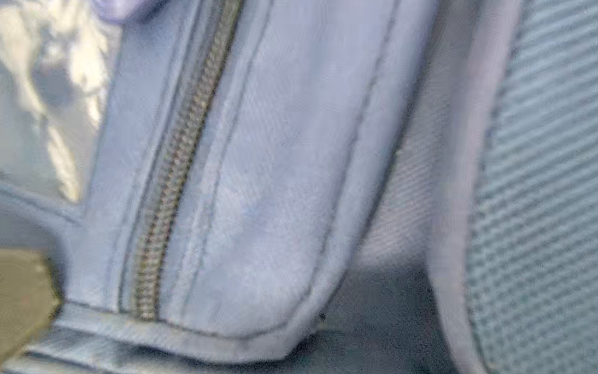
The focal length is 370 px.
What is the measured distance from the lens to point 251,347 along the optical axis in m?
0.081

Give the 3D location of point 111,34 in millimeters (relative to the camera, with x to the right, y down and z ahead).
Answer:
(-41, -32, 97)

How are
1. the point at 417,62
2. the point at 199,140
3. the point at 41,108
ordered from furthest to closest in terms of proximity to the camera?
the point at 41,108
the point at 199,140
the point at 417,62

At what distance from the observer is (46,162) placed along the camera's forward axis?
105 mm

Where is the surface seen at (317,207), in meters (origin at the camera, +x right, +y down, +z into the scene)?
(0.004, 0.004, 0.075)

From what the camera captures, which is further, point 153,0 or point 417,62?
point 153,0

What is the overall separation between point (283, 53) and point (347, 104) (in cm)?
1.8

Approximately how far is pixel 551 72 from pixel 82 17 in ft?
0.333

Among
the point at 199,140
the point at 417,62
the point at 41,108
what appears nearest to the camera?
the point at 417,62

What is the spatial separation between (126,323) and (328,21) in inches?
2.98

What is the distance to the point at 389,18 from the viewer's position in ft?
0.217

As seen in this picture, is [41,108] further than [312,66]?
Yes

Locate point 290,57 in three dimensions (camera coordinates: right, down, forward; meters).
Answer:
(-0.001, -0.024, 0.078)

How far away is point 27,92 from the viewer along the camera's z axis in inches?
4.21

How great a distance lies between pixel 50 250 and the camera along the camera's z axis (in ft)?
0.332

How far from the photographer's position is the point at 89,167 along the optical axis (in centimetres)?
9.8

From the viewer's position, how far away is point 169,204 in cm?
8.7

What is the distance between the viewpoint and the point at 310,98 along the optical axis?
0.076m

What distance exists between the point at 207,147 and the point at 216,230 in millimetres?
17

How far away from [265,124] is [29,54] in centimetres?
6.6

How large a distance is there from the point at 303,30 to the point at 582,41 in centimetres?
4.9

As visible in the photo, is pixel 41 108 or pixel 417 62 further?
pixel 41 108

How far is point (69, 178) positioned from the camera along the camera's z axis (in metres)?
0.101
